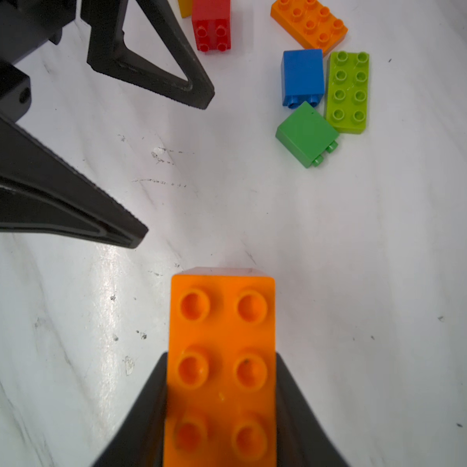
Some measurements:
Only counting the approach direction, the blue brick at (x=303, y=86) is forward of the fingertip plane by 17.4 cm.
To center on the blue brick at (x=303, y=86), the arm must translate right.
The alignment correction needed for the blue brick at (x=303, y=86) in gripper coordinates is 6.7 cm right and 8.6 cm up.
